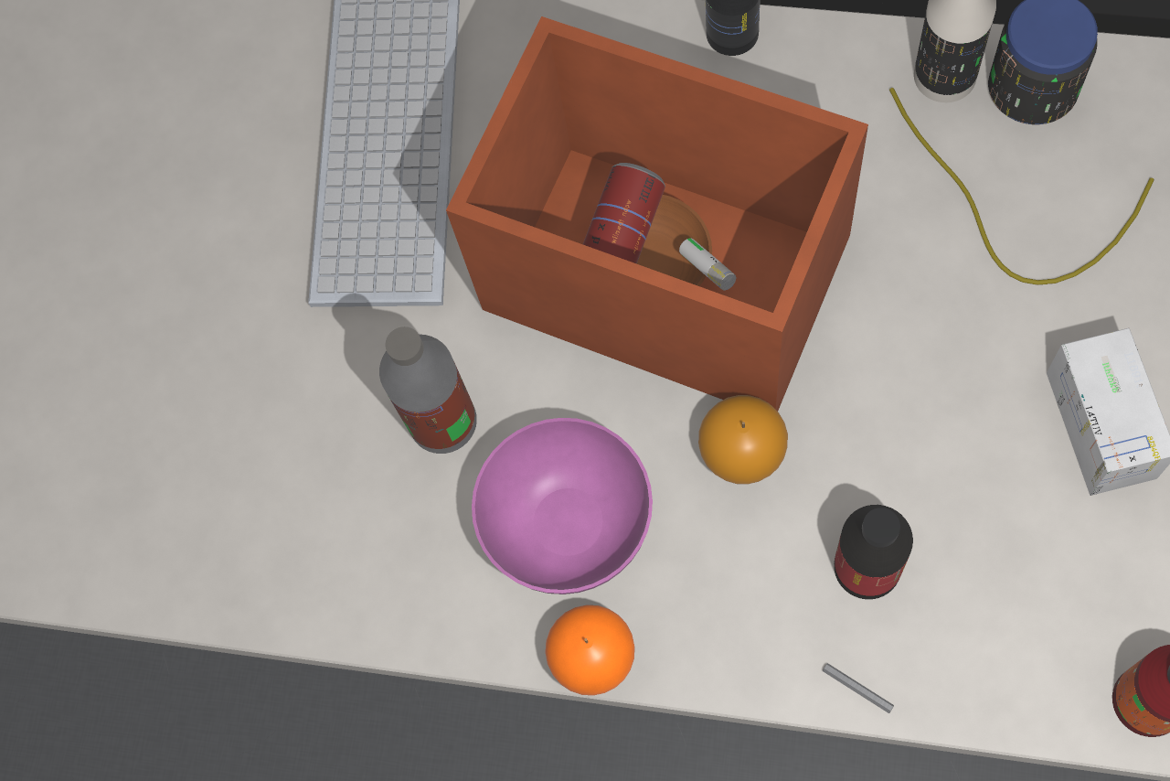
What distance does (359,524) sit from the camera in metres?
1.52

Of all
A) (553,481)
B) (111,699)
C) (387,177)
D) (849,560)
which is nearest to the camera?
(849,560)

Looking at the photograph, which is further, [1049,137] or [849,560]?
[1049,137]

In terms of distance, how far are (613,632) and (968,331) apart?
1.459 feet

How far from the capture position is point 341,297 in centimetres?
158.8

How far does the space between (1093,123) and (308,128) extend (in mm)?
778

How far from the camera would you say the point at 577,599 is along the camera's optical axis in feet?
4.87

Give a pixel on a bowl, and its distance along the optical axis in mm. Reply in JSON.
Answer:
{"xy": [562, 506], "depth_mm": 1510}

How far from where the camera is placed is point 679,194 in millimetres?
1607

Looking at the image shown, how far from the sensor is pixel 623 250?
150.0 cm

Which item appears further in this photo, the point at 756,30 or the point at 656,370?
the point at 756,30

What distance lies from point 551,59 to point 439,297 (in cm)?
25.9

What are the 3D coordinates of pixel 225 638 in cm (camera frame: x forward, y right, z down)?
(149.8, -32.7, 22.6)

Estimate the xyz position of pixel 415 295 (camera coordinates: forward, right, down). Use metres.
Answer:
(1.582, -0.163, -0.091)

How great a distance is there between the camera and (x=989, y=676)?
143.2cm

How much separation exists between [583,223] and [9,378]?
579 millimetres

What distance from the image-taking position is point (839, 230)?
1.47 m

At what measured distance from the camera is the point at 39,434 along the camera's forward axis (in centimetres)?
158.1
